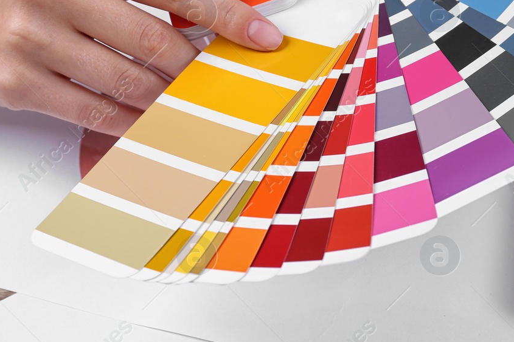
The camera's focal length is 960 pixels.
[request] Does the gap between the lens and the yellow swatch strip seen at (177, 153) exceed 7 inches? (yes/no)
[reply] Yes.
[request] Please compute the straight-line distance between the yellow swatch strip seen at (177, 153) and the point at (321, 304). A rough figure will do.
[reply] 4 inches.
[request] please estimate depth for the color swatch card seen at (379, 88)
A rough figure will do.
[reply] 15 inches.
[request] What's the distance to the point at (127, 67) from the camera position? A rough figure will do.
[reply] 16 inches.
[request] please estimate depth for the point at (321, 304)
A rough figure will do.
[reply] 15 inches.
[request] Please determine how far apart the color swatch card seen at (379, 88) and the point at (127, 67) are. A rough figure will do.
[reply] 5 inches.
